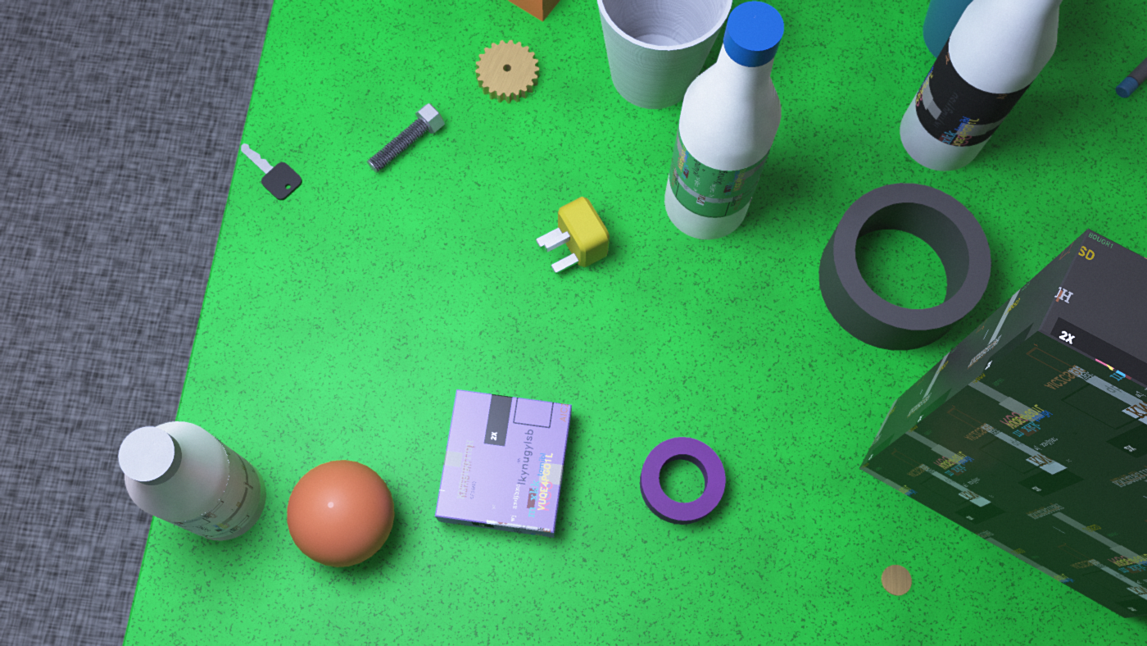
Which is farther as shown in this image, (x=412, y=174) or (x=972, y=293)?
(x=412, y=174)

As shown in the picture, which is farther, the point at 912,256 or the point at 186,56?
the point at 186,56

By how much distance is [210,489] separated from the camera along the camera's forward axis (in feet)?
2.19

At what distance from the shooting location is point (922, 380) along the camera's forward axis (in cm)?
71.9

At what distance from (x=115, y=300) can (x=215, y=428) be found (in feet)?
3.42

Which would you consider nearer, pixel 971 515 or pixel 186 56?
pixel 971 515

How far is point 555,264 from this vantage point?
0.81m

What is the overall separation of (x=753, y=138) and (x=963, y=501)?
0.26 metres

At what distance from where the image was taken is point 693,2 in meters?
0.83

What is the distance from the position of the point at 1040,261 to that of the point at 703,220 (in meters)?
0.24

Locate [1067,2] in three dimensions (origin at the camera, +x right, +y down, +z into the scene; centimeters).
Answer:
(37.8, -24.5, 89.2)

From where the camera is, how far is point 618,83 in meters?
0.85

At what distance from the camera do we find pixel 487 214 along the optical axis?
0.84 metres

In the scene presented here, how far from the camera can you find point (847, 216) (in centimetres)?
78.5

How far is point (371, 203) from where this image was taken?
33.00 inches

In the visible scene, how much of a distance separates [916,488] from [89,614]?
125.0cm

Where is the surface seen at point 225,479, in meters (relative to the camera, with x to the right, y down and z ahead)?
(-0.204, 0.092, 0.684)

